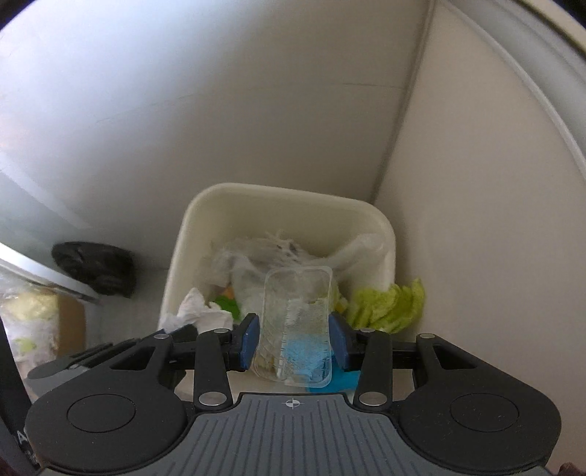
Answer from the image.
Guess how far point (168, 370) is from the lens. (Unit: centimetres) Close to 7.0 centimetres.
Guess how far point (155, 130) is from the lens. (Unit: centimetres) Close to 29.3 centimetres.
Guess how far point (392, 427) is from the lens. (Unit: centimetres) Close to 4.5 centimetres.
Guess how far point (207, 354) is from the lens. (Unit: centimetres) Close to 7.5 centimetres.
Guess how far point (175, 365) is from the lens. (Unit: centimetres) Close to 7.6 centimetres.
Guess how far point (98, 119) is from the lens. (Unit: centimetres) Close to 25.7 centimetres.
